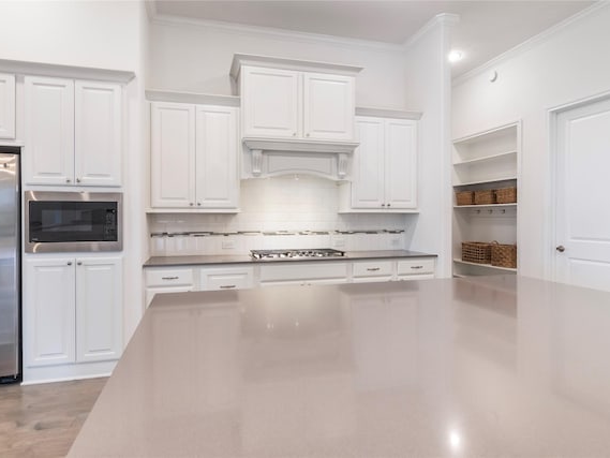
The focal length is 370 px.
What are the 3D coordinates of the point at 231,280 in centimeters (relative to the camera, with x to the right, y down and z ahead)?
(-59, 41, 296)

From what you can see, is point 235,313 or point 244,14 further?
point 244,14

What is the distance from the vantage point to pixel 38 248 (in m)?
2.63

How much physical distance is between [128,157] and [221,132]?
2.56 ft

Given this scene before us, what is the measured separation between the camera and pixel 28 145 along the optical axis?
2.61m

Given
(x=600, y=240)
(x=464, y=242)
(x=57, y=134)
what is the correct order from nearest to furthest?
(x=57, y=134)
(x=600, y=240)
(x=464, y=242)

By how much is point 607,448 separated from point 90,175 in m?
3.05

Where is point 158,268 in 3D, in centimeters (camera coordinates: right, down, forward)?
(-113, 30, 285)

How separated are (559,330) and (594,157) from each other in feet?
10.2

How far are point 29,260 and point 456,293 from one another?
2810 mm

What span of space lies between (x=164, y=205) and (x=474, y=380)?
2.86m

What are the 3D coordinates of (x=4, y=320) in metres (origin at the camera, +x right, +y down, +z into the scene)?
(-2.12, 0.64, 2.60)

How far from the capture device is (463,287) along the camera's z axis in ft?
5.00

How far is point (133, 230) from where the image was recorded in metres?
2.81

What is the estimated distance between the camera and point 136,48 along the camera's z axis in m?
2.81

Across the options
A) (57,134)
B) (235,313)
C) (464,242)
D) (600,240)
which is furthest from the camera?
(464,242)

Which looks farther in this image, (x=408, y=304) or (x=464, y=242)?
(x=464, y=242)

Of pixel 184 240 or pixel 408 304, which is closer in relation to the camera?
pixel 408 304

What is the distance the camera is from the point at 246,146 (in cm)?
319

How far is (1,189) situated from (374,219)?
3.15 metres

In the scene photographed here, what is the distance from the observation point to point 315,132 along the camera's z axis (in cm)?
324

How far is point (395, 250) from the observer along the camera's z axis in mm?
3897

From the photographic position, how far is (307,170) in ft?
11.1
